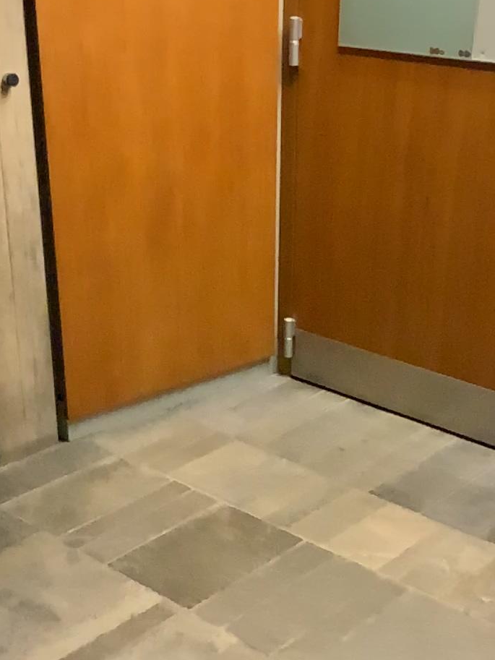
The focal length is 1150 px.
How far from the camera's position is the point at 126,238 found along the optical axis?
3141 millimetres

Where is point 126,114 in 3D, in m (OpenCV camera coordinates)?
(-0.31, -0.56, 3.03)

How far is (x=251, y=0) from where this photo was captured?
3.20 meters

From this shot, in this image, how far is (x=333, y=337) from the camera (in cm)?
347

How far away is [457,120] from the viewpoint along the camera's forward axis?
2983 millimetres

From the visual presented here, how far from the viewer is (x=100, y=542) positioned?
8.81ft

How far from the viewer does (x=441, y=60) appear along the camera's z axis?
2957 mm

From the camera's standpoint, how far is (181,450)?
3138mm

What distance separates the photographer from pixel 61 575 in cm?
255

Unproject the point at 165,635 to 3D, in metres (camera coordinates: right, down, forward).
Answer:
(-0.17, 0.63, 2.35)

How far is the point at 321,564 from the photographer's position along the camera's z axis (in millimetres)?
2609

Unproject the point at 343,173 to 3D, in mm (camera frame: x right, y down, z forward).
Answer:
(272, -437, 3273)
